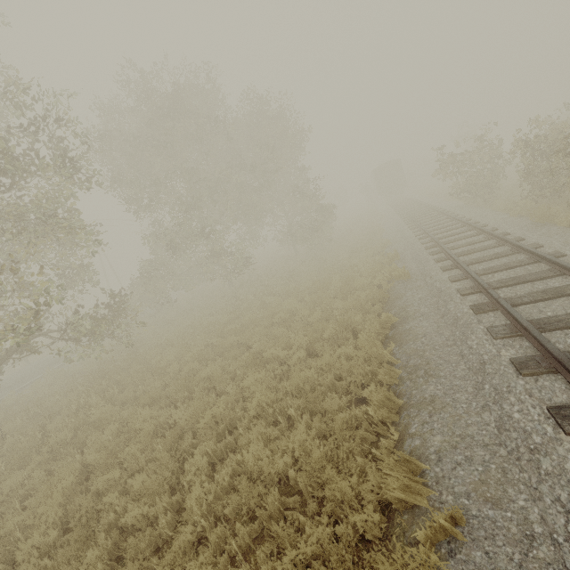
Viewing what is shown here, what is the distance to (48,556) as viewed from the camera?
4.73m

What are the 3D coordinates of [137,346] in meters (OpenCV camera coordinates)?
(-7.75, 3.21, 14.99)

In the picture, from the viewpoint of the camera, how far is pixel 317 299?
11414mm

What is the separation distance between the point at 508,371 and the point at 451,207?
18.4 m

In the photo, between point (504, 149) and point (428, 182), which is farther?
point (504, 149)

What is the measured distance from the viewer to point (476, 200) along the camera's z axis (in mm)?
17984

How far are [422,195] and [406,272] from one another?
2971 centimetres

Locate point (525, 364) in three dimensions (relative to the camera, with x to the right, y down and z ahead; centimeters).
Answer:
(349, 116, 413)

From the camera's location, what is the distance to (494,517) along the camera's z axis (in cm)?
278

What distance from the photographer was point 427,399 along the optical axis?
447 cm

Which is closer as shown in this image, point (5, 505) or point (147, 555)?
point (147, 555)

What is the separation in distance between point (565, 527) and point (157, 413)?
7.71 meters

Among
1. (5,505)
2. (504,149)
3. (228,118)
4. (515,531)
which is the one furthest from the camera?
(504,149)

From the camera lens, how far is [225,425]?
636 cm

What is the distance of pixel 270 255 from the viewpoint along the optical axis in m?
32.2

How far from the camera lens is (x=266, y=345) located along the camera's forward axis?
909 cm

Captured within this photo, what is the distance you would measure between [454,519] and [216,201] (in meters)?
18.6

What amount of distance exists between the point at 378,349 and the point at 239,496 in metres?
3.83

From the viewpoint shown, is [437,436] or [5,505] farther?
[5,505]

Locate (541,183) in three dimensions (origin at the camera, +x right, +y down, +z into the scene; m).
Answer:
(11.18, -4.45, 12.45)

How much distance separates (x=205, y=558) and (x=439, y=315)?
6.21 meters

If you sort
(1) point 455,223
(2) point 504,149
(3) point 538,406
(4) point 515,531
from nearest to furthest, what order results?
1. (4) point 515,531
2. (3) point 538,406
3. (1) point 455,223
4. (2) point 504,149

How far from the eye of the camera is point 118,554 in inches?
177
